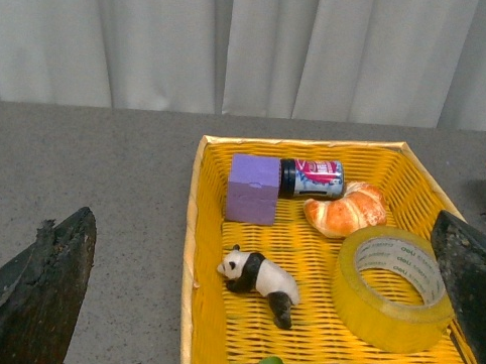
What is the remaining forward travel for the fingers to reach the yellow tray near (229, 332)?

153 millimetres

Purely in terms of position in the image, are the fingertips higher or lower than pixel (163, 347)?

higher

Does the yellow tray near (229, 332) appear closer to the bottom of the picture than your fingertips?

yes

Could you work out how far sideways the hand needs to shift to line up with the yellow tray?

4 millimetres to the left

